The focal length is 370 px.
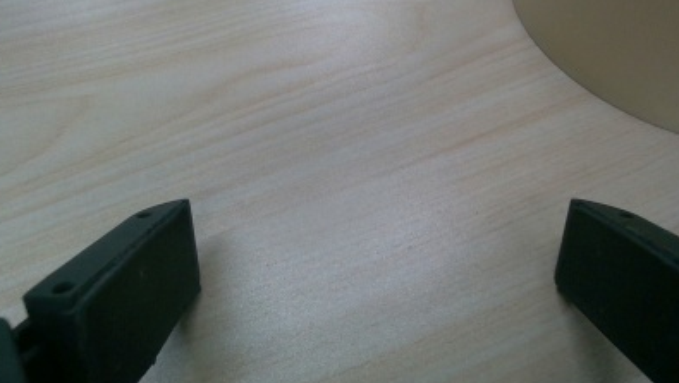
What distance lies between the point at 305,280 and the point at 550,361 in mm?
84

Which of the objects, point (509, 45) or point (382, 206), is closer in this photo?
point (382, 206)

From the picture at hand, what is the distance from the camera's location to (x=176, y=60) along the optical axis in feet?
0.565

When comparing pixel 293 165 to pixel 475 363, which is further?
pixel 293 165

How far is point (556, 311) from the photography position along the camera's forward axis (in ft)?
0.414

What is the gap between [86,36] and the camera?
0.585 ft

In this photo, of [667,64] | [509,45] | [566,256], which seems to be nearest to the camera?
[566,256]

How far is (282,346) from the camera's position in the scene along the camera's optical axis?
0.121 metres

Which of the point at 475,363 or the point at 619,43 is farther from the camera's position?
the point at 619,43

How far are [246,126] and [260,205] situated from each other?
37 millimetres

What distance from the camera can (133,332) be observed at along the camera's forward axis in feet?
0.232

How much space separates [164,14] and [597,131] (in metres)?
0.210

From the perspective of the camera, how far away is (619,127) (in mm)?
159

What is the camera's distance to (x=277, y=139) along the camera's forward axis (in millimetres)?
154

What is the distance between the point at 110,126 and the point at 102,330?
12.1cm

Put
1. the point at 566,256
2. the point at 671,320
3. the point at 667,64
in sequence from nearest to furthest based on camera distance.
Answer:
the point at 671,320 < the point at 566,256 < the point at 667,64

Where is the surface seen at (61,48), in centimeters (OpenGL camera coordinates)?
(-13.2, 6.8, -17.5)

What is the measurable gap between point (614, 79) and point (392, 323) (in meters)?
0.139

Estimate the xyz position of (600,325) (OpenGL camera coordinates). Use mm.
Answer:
(60, -31, -86)

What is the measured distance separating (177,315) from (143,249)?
22 millimetres

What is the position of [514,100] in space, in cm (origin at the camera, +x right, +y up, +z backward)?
(7.8, 4.0, -16.5)

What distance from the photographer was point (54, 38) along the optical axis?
0.583ft

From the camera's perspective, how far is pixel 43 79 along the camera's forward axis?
0.547ft
